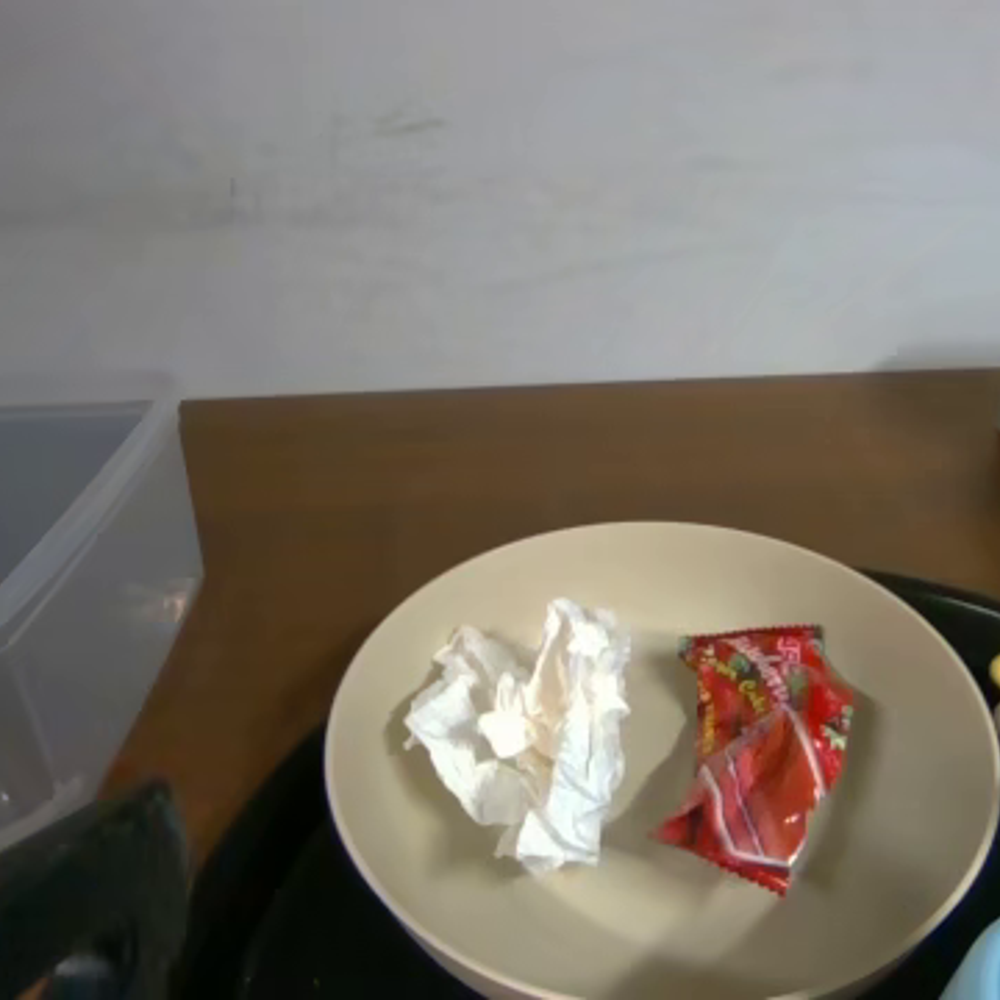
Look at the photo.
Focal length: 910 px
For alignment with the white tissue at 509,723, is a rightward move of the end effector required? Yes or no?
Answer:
No
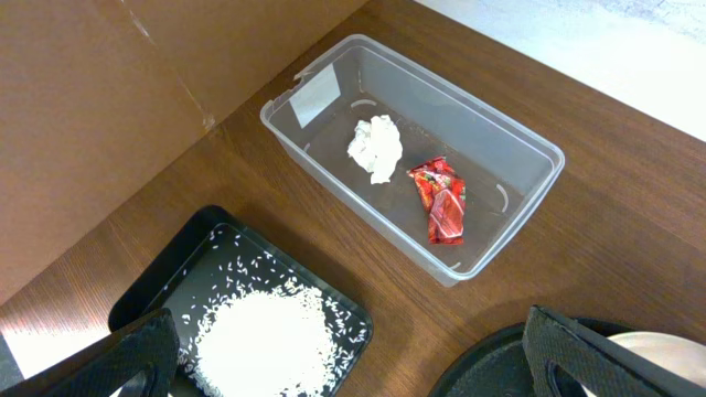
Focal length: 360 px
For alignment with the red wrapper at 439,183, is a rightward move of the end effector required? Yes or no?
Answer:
Yes
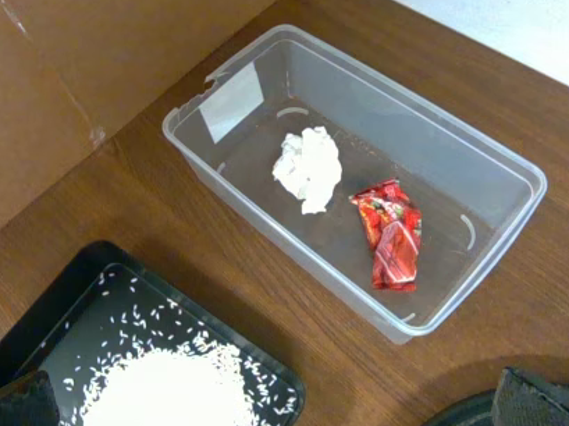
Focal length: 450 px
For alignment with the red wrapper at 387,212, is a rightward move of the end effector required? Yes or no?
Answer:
Yes
